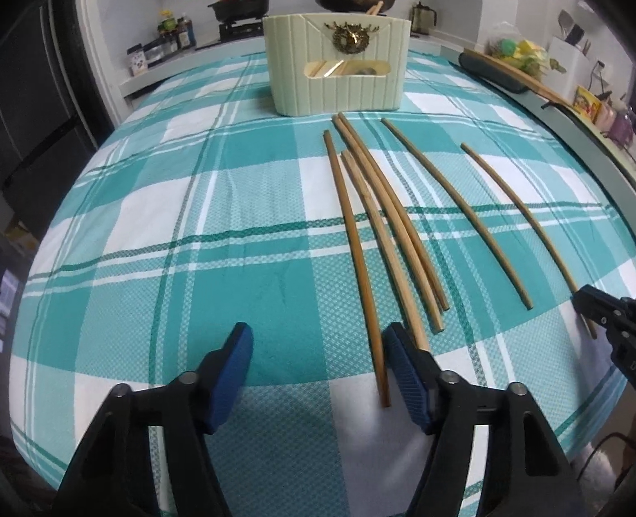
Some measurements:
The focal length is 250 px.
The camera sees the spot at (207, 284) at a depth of 13.8 centimetres.
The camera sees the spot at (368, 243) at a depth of 15.0 centimetres.
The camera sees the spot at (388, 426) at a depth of 9.2 centimetres.
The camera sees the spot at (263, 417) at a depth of 9.7 centimetres.
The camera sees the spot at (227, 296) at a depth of 13.3 centimetres.
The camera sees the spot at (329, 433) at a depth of 9.2 centimetres.
